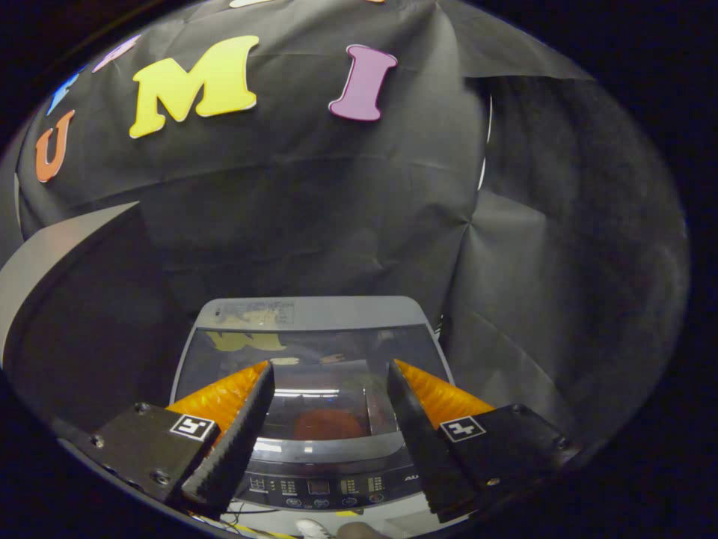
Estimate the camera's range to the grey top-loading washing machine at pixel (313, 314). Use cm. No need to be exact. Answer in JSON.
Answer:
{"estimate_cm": 38}
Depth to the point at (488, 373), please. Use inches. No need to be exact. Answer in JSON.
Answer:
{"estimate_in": 25}
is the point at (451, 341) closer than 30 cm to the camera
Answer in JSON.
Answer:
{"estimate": false}
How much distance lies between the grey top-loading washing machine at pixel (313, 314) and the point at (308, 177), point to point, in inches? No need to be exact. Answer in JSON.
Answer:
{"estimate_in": 12}
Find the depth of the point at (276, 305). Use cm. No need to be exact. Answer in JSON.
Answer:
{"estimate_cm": 39}
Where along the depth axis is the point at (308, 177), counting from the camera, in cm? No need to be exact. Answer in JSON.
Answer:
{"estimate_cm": 47}
